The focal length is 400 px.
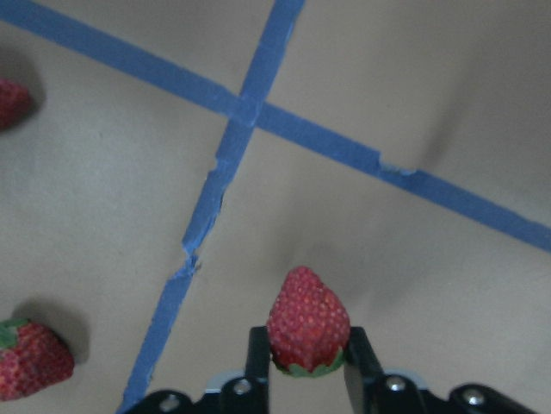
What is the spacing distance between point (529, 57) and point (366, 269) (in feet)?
0.330

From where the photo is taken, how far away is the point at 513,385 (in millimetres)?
198

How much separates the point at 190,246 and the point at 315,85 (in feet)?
0.263

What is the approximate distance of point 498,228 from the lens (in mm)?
167

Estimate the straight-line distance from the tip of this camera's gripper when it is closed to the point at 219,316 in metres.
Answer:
0.042

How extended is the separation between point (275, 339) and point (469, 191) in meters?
0.097

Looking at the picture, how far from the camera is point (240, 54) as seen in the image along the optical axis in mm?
140

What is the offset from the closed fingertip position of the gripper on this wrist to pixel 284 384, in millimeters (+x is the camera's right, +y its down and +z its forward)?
(-8, 27, 32)

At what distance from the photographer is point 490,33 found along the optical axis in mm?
141

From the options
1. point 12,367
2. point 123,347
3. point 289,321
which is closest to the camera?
point 289,321

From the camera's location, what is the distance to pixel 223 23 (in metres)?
0.136

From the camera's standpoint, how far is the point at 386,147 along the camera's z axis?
15.4 cm

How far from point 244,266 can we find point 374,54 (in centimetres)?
9.7

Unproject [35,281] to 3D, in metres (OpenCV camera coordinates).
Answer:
(-0.102, 0.031, 0.168)

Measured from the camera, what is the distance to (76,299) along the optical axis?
172mm

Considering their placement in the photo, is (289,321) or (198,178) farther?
(198,178)

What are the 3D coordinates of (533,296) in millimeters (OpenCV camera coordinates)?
(116, 40, 180)

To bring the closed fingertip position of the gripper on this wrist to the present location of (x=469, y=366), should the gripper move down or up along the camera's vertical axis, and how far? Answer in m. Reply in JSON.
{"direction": "down", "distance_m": 0.019}

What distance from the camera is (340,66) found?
5.62 inches

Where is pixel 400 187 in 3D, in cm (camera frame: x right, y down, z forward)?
(4.9, -0.8, 16.0)

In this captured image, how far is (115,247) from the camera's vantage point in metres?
0.164

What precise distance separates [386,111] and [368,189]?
3.0 centimetres

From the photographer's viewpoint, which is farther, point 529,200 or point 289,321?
point 529,200

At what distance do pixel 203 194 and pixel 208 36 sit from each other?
0.057 meters

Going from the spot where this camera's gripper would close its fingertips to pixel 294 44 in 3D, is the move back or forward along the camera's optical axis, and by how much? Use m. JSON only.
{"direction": "back", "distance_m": 0.021}

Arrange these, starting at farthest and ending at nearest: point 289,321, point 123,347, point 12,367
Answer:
point 123,347
point 12,367
point 289,321

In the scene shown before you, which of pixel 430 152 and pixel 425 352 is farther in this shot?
pixel 425 352
